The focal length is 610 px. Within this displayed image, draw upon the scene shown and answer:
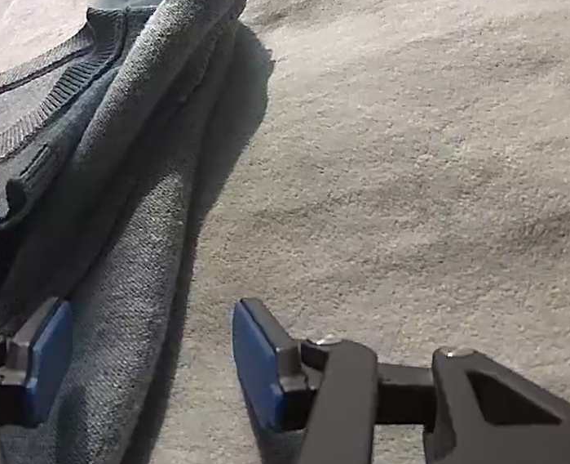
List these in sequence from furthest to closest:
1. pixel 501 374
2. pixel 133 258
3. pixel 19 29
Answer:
pixel 19 29, pixel 133 258, pixel 501 374

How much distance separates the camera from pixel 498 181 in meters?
0.156

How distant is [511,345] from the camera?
5.07 inches

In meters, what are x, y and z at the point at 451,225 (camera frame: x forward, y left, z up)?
(0.154, -0.043, 0.001)

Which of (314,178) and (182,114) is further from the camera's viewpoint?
(182,114)

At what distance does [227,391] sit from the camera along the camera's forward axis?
152 millimetres

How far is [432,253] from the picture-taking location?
152 mm

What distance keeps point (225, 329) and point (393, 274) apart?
48mm

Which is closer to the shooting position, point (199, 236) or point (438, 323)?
point (438, 323)

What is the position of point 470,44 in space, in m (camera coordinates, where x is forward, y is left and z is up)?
(0.190, -0.064, 0.059)

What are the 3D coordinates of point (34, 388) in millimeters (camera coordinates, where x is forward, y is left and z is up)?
(90, 39, -26)

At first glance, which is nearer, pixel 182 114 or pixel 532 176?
pixel 532 176

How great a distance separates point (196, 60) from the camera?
0.726 feet

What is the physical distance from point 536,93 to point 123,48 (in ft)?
0.658

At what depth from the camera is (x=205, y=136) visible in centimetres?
22.0

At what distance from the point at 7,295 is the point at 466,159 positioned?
149mm

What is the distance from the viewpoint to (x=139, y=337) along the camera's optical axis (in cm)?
16.6

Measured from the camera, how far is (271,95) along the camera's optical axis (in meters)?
0.219

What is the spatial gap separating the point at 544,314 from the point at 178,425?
0.093 meters

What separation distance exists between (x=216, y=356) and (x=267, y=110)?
0.094m

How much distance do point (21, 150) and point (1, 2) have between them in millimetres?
300

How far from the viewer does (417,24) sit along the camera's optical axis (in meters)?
0.209

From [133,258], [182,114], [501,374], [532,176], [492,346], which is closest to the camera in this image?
[501,374]
